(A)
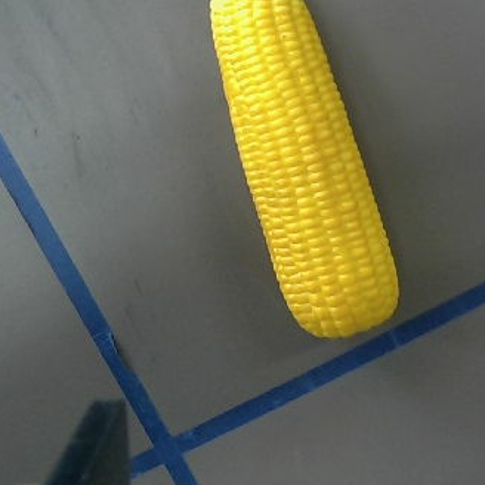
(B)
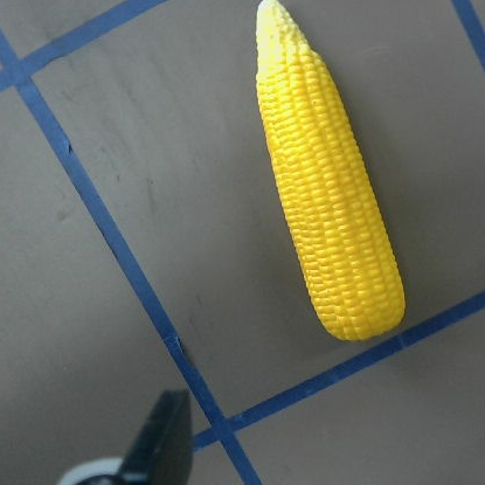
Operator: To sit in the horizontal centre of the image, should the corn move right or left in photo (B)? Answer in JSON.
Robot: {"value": "left"}
